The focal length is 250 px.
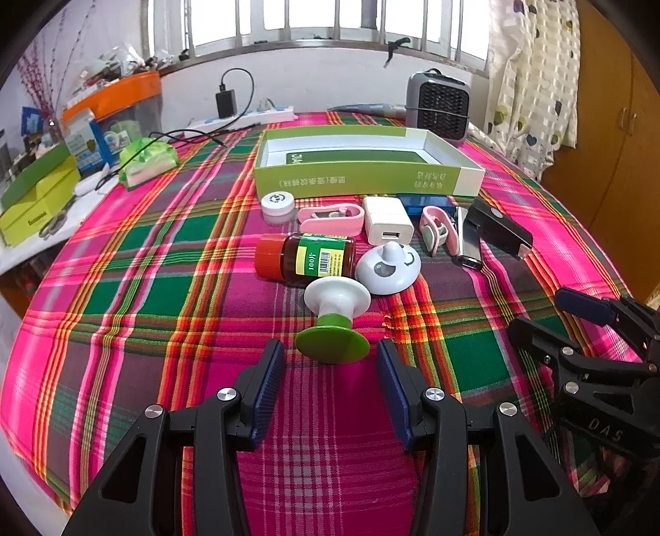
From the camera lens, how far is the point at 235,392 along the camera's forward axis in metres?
0.076

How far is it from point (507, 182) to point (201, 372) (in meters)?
0.422

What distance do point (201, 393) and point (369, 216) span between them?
0.155 m

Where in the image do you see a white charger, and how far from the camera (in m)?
(388,225), 0.171 m

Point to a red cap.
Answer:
[269,257]

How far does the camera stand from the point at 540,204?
0.255 metres

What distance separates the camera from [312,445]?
0.094m

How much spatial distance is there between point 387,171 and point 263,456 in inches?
9.07

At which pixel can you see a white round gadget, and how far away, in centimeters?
(388, 268), 14.0 centimeters

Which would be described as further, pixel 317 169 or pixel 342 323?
pixel 317 169

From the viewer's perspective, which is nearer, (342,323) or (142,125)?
(342,323)

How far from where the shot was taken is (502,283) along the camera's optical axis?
157 mm

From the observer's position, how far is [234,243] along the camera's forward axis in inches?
7.27

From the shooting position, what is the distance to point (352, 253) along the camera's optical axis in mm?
133

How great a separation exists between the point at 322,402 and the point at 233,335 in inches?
2.39

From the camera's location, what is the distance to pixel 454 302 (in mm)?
147

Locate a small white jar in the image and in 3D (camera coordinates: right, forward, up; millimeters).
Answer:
[279, 204], at (-39, 188, 59)

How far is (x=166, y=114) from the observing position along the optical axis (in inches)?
20.57

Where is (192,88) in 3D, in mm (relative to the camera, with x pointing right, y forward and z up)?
(-390, 492, 550)

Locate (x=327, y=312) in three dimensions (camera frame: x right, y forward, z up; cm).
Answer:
(-0.1, 11.5, -1.4)

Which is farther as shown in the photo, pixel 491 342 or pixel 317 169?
pixel 317 169

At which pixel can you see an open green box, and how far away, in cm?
(363, 165), 20.5 cm
